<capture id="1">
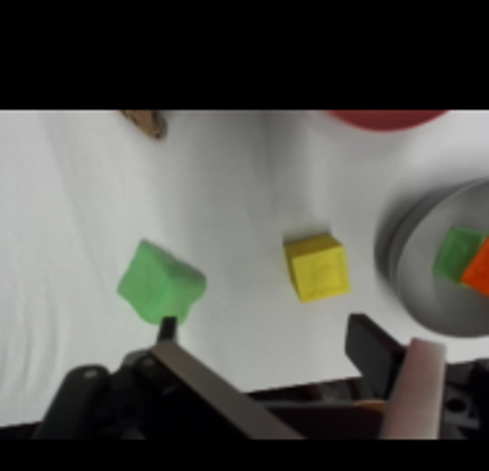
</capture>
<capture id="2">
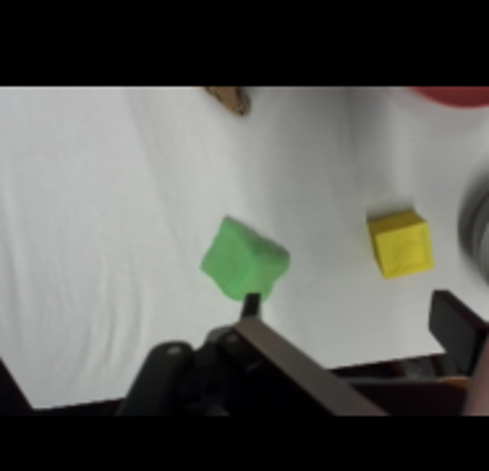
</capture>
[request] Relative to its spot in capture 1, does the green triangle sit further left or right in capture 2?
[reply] right
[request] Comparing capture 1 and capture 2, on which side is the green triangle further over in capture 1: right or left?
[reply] left
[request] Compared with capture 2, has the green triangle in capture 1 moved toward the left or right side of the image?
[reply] left
